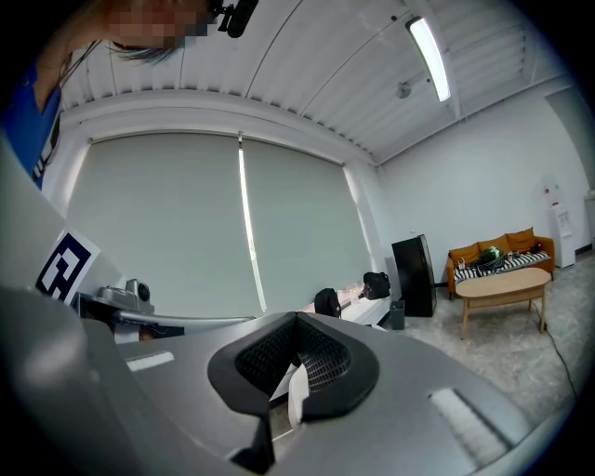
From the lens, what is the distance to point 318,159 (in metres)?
1.91

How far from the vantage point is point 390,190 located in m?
2.48

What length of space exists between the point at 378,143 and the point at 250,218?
2.76 metres

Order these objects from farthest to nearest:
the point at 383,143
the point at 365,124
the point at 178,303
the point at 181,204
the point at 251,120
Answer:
the point at 383,143
the point at 365,124
the point at 251,120
the point at 181,204
the point at 178,303

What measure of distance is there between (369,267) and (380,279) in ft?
0.92

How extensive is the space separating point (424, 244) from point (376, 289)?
33.23 inches

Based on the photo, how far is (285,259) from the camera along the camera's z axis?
4.133 feet

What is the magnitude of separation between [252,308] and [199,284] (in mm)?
436

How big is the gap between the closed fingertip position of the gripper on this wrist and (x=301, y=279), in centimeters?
123.1

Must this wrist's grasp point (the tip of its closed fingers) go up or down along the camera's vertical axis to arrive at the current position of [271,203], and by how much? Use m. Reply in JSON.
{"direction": "up", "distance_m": 0.424}

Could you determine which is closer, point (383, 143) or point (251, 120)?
point (251, 120)

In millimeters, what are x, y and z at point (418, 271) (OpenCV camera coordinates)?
(1481, 370, 1388)

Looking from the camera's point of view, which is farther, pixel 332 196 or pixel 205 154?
pixel 332 196

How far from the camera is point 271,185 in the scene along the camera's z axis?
1.37 meters

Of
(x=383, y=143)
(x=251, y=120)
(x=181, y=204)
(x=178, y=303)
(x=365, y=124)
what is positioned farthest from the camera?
(x=383, y=143)

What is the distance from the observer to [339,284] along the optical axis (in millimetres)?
1544

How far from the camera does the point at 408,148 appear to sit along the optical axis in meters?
2.01

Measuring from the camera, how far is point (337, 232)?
1.73 meters

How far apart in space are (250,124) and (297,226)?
1.23 meters

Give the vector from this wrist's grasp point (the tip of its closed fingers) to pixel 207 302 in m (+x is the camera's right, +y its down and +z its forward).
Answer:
(-0.631, 0.381, 0.751)

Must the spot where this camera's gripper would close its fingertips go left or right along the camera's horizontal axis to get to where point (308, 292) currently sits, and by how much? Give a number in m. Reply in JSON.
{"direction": "right", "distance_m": 0.109}

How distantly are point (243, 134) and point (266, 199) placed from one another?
840 mm

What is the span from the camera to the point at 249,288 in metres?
1.04

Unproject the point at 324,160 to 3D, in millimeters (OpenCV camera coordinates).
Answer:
(427, -1271, 2000)

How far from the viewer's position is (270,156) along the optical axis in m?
1.44

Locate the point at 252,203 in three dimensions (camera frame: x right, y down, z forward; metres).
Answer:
(-0.406, -0.347, 1.211)
